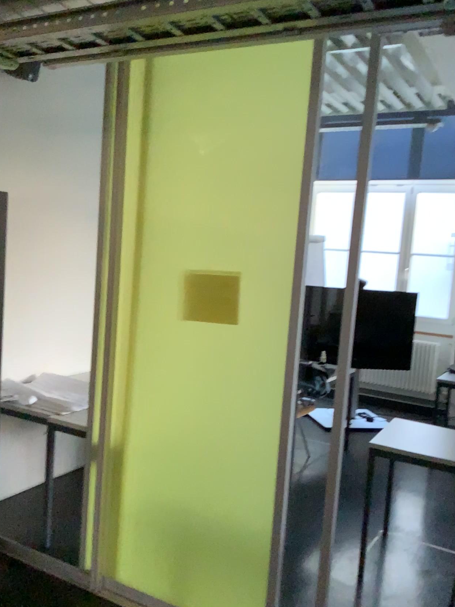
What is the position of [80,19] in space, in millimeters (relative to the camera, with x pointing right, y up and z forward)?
(-470, 904, 1858)

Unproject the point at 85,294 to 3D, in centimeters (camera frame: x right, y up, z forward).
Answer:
(-106, 7, 436)

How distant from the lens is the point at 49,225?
12.9 ft

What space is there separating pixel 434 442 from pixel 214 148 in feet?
6.46

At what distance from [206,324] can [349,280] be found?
65cm

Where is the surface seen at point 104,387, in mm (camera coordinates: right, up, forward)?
(-581, -399, 2763)

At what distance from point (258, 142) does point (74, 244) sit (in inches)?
88.7

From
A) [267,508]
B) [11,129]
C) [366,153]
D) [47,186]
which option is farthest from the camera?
[47,186]

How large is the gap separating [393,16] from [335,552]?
9.38 feet

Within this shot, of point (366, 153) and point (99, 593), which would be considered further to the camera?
point (99, 593)

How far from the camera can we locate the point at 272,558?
239cm

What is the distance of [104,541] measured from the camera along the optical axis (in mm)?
2804

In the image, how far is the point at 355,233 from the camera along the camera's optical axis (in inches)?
86.2

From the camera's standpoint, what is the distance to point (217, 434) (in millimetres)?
2501

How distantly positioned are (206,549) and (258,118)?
1.85m

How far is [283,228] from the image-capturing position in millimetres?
2329

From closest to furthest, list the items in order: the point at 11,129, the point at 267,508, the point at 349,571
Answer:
the point at 267,508 → the point at 349,571 → the point at 11,129

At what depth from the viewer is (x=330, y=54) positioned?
2.16 m

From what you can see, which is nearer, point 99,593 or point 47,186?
point 99,593

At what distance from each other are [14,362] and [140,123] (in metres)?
1.85

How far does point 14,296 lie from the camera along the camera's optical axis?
3.62 m

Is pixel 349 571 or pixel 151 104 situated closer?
pixel 151 104

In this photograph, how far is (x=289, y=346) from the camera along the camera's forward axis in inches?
91.9
